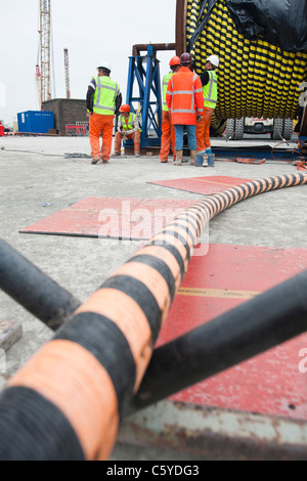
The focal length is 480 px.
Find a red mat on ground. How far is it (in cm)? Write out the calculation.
Location: (112, 218)
Edges: (19, 230), (195, 200)
Size in the image = √((195 - 19)² + (230 - 200)²) = 179 px
True size ≈ 168.5 cm
Depth = focal length × true size / size in the image = 480 × 168.5 / 179 = 451.8 cm
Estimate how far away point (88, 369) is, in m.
2.694
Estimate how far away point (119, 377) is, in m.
2.724
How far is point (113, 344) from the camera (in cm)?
274.5
